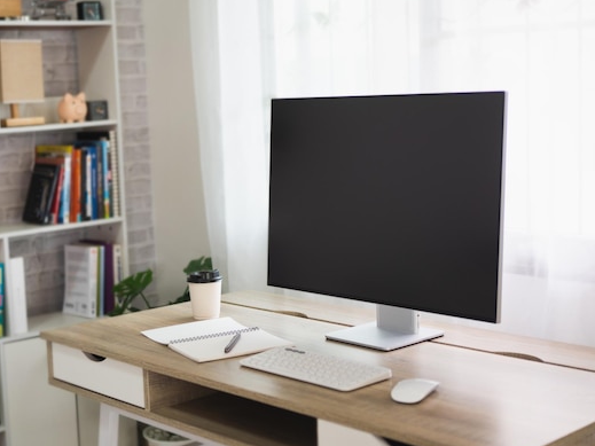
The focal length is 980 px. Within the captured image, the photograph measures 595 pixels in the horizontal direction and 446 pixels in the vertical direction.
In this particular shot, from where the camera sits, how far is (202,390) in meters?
2.20

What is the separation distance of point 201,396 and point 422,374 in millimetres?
548

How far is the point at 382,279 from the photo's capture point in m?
2.12

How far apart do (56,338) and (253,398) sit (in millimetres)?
709

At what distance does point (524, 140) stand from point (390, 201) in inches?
19.1

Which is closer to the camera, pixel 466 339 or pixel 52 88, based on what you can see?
pixel 466 339

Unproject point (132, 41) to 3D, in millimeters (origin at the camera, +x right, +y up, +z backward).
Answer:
(-605, 664, -3597)

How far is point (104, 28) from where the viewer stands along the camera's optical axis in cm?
344

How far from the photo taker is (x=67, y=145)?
3.51 metres

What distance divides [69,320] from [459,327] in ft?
5.36

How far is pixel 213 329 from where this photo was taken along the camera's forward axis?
2.29m

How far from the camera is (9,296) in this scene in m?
3.21

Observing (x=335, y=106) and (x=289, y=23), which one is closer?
(x=335, y=106)

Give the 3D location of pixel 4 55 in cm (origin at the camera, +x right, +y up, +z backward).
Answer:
(-96, 55, -322)

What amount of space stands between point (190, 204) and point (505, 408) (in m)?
2.05

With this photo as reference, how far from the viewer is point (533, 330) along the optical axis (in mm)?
2434

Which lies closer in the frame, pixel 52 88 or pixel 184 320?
pixel 184 320

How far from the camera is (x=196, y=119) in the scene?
11.4 feet

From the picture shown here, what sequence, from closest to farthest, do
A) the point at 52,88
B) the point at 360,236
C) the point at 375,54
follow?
the point at 360,236
the point at 375,54
the point at 52,88

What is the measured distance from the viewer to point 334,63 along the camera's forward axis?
9.40 ft

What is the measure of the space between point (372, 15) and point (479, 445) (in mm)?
1545

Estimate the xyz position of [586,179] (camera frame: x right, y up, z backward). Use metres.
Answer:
(0.68, 0.10, -2.29)

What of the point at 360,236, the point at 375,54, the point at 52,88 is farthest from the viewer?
the point at 52,88
